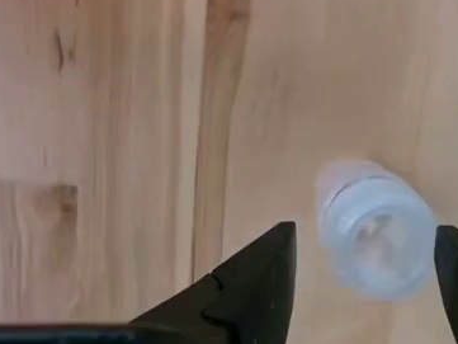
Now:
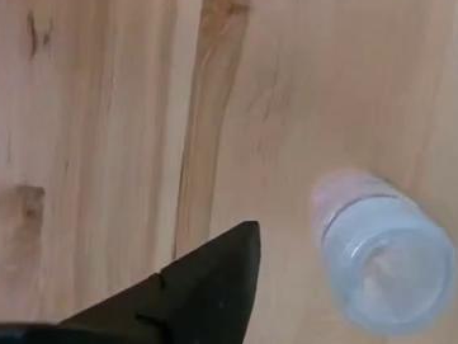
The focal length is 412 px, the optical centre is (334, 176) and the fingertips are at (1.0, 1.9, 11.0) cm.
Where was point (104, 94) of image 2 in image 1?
[124, 102]
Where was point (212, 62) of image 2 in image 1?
[218, 67]
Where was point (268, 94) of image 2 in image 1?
[270, 93]
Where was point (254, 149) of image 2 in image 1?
[261, 142]
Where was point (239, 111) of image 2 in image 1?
[244, 110]
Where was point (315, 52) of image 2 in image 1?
[311, 51]
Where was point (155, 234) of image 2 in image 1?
[176, 222]
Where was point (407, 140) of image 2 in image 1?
[402, 127]
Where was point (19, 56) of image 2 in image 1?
[49, 71]
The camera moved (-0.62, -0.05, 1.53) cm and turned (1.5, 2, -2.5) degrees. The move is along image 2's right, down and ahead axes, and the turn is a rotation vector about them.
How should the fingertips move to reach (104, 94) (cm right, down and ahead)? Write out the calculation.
Same point in image 1: (124, 102)
Lens distortion: small
With the camera's turn undone = (124, 102) rotated by (-1.5, -2, 2.5) degrees = (110, 102)
Parallax in y = 102 - 94 = 8 px, too small to triangulate
Depth ≈ 14.8 cm
Right of the camera = (x - centre x) × depth / focal length = (104 - 334) × 14.8 / 412 = -8.3 cm
Down from the camera = (y - centre y) × depth / focal length = (94 - 176) × 14.8 / 412 = -2.9 cm
Offset = (right, down, depth) - fingertips = (-8.3, -2.9, 14.8) - (1.0, 1.9, 11.0) = (-9.3, -4.8, 3.8) cm
Would the fingertips close on that exact spot? no
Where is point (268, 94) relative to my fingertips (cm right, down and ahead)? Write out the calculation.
Same point in image 1: (270, 93)
Lens distortion: small
With the camera's turn undone = (270, 93) rotated by (-1.5, -2, 2.5) degrees = (259, 101)
Parallax in x = 259 - 268 = -9 px, too small to triangulate
Depth ≈ 16.1 cm
Right of the camera = (x - centre x) × depth / focal length = (268 - 334) × 16.1 / 412 = -2.6 cm
Down from the camera = (y - centre y) × depth / focal length = (94 - 176) × 16.1 / 412 = -3.2 cm
Offset = (right, down, depth) - fingertips = (-2.6, -3.2, 16.1) - (1.0, 1.9, 11.0) = (-3.6, -5.1, 5.1) cm
Would the fingertips close on that exact spot? no
